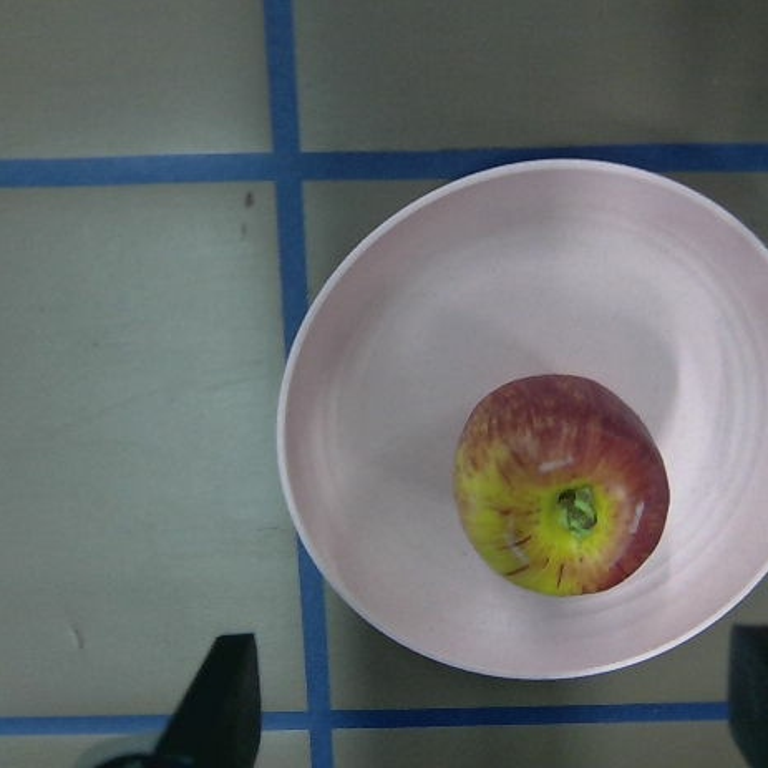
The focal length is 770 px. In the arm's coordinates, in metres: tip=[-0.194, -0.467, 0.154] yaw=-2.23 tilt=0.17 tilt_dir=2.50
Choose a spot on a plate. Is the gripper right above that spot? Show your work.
Plate: pixel (601, 271)
Spot straight below the gripper: (466, 484)
Offset right in the image ≈ 0.052 m
Offset up in the image ≈ 0.058 m
Image right, in the arm's axes = (cos(yaw), sin(yaw)) = (cos(-2.23), sin(-2.23)) = (-0.612, -0.790)
Image up, in the arm's axes = (-sin(yaw), cos(yaw)) = (0.790, -0.612)
Move = offset right · image right + offset up · image up = 0.052 · (-0.612, -0.790) + 0.058 · (0.790, -0.612) = (0.014, -0.077) m
Target = tip + move = (-0.194, -0.467) + (0.014, -0.077) = (-0.180, -0.544) m
Length of the move = √(0.014² + (-0.077)²) = 0.078 m
Lined up (within 0.02 m)? 0.078 ≥ 0.02, so no
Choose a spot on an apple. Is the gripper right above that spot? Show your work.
Apple: pixel (561, 485)
Spot straight below the gripper: (466, 484)
Offset right in the image ≈ 0.028 m
Offset up in the image ≈ 0.003 m
Image right, in the arm's axes = (cos(yaw), sin(yaw)) = (cos(-2.23), sin(-2.23)) = (-0.612, -0.790)
Image up, in the arm's axes = (-sin(yaw), cos(yaw)) = (0.790, -0.612)
Move = offset right · image right + offset up · image up = 0.028 · (-0.612, -0.790) + 0.003 · (0.790, -0.612) = (-0.015, -0.024) m
Target = tip + move = (-0.194, -0.467) + (-0.015, -0.024) = (-0.209, -0.491) m
Length of the move = √((-0.015)² + (-0.024)²) = 0.028 m
Lined up (within 0.02 m)? 0.028 ≥ 0.02, so no
